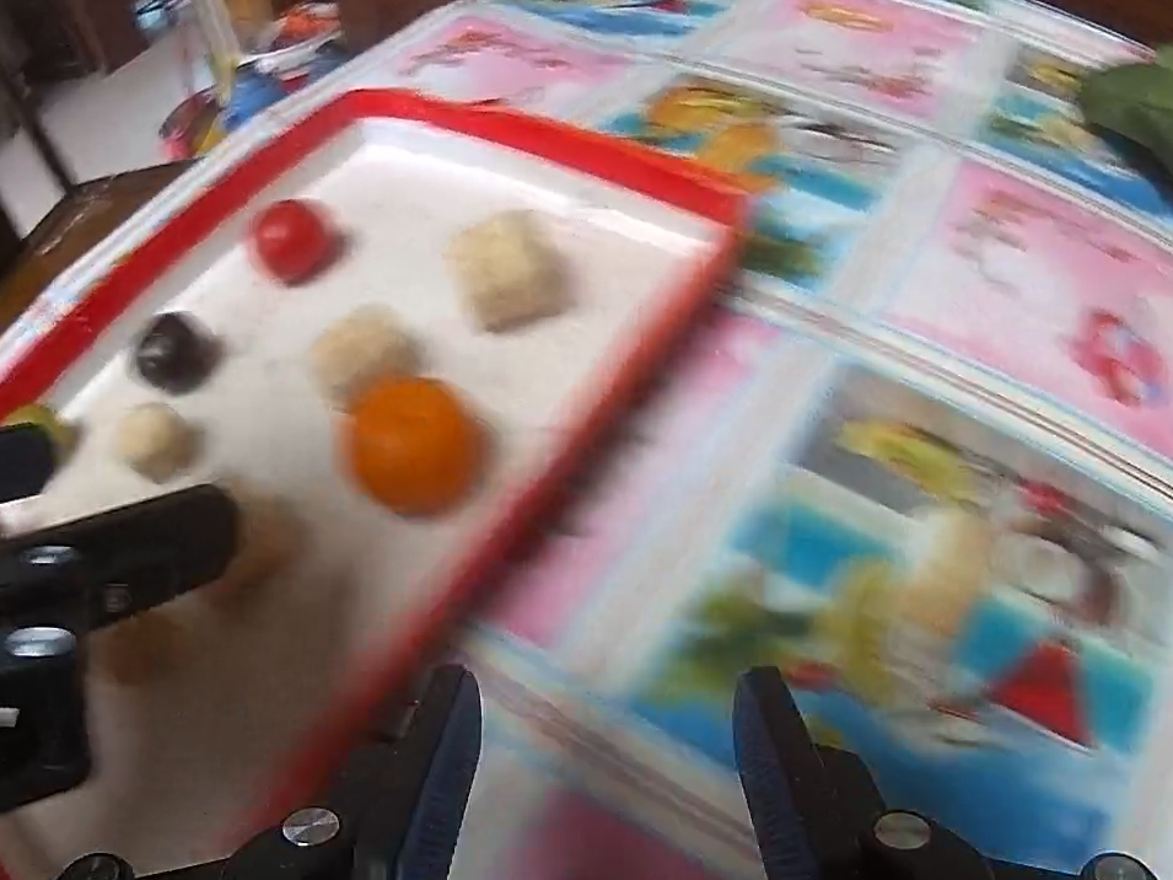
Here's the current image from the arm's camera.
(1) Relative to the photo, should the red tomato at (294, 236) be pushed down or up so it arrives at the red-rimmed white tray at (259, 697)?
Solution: down
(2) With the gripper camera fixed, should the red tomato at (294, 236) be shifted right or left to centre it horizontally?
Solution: right
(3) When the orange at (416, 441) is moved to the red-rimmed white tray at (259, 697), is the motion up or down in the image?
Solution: down
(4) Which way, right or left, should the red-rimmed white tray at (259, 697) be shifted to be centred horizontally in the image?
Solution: right
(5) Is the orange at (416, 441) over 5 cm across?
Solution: no
